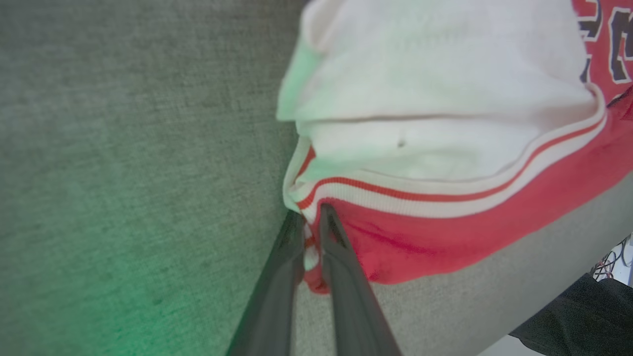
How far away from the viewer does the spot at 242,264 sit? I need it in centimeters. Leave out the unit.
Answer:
8.8
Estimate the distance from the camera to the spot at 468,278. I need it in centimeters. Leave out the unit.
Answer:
15.9
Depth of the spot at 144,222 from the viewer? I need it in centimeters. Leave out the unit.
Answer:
7.2
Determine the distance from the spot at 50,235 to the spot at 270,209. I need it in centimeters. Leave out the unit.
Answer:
6.3
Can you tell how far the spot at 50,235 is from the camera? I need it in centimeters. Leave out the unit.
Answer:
6.4
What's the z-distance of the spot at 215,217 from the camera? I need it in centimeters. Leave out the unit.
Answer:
8.0
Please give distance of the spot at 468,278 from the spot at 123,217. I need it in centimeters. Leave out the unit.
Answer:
19.1
